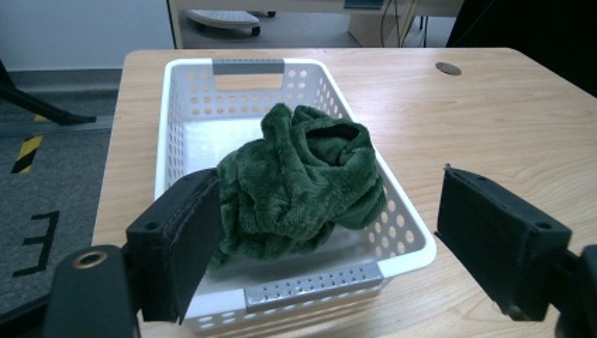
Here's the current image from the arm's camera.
How do the basket and the dark green fleece cloth compare, which is closer to the camera? Use a full sentence. Comparing the basket with the dark green fleece cloth, the nearer to the camera is the dark green fleece cloth.
So how far away from us is the grey handle strip @ 279,293 in this picture? Use a full sentence. From the lens, the grey handle strip @ 279,293 is about 16.5 cm away.
I'd like to know the width of the grey handle strip @ 279,293. Use a full sentence. The breadth of the grey handle strip @ 279,293 is about 1.4 cm.
What is the true 3D distance from the dark green fleece cloth @ 302,183 to the grey handle strip @ 279,293? Use a full sentence. The Euclidean distance from the dark green fleece cloth @ 302,183 to the grey handle strip @ 279,293 measures 6.8 cm.
